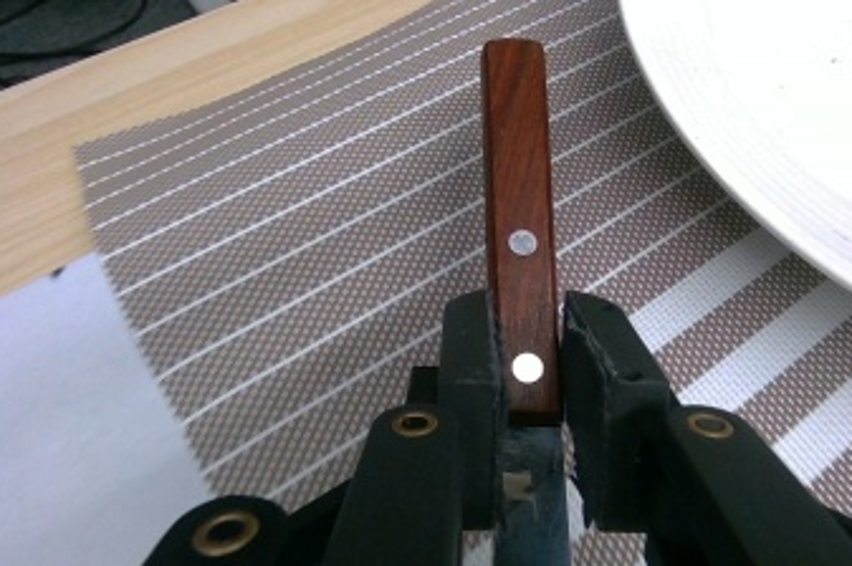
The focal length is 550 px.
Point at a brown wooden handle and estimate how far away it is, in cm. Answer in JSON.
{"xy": [511, 64], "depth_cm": 11.2}
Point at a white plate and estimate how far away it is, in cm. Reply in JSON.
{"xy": [840, 102], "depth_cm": 16.9}
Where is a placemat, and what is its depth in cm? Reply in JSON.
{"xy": [284, 203], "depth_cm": 15.1}
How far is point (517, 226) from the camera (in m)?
0.101
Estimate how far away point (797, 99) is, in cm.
16.8
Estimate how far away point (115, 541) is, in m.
0.117
